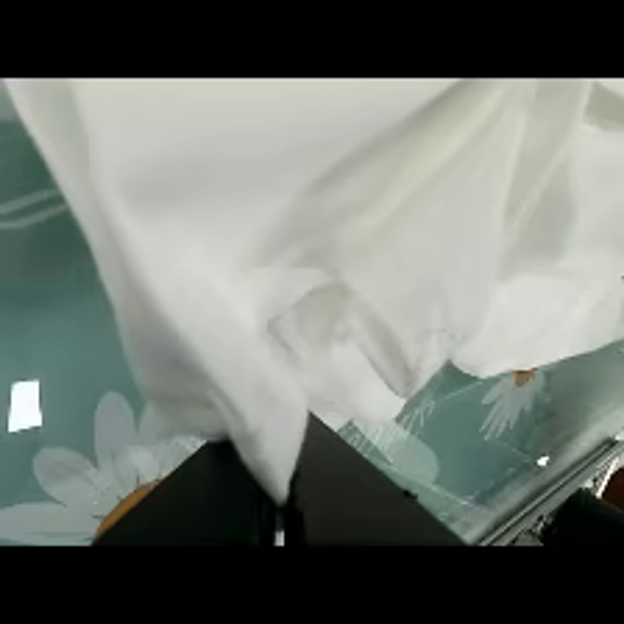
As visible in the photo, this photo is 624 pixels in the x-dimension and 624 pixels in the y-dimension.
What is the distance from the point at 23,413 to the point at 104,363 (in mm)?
25

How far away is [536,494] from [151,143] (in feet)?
1.805

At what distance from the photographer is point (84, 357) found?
18.2 centimetres

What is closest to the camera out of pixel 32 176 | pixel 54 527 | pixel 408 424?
pixel 32 176

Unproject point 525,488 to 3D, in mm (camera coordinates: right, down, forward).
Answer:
(200, 142, 572)

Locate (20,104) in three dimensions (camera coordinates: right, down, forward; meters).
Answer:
(-0.057, -0.047, 0.142)

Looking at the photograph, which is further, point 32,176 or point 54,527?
point 54,527

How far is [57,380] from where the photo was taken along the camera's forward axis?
0.587 feet

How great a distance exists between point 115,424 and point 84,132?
8.8 centimetres

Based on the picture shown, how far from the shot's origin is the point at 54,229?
16.0 centimetres

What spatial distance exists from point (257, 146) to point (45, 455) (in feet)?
0.349

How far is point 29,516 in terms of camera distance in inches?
7.55

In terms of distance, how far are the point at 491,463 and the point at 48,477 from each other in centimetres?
36.2

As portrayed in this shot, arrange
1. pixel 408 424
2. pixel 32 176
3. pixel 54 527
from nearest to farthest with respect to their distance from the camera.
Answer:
pixel 32 176, pixel 54 527, pixel 408 424

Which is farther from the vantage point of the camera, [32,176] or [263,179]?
[263,179]

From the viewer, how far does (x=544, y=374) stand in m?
0.478

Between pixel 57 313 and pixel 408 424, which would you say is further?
pixel 408 424

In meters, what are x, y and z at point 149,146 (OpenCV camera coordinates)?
(-0.036, -0.045, 0.169)

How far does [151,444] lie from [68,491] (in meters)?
0.029

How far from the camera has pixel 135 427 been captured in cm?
20.7

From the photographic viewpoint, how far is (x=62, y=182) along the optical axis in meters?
0.157

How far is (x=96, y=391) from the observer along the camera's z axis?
0.190 meters

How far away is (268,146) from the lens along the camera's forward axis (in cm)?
19.6
